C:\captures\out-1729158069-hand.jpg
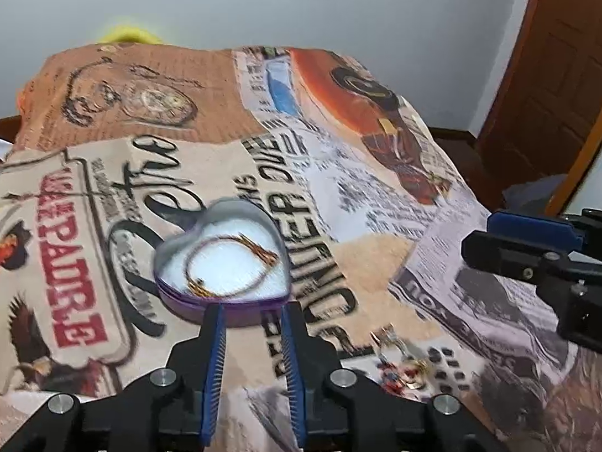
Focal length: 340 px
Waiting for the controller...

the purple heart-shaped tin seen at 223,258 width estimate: 0.101 m
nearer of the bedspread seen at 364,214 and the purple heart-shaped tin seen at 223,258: the purple heart-shaped tin
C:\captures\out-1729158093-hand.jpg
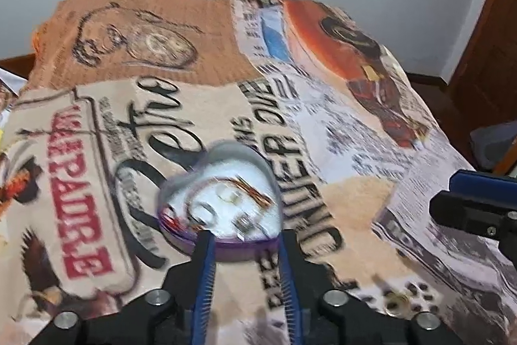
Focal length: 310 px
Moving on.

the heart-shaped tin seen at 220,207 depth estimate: 0.240 m
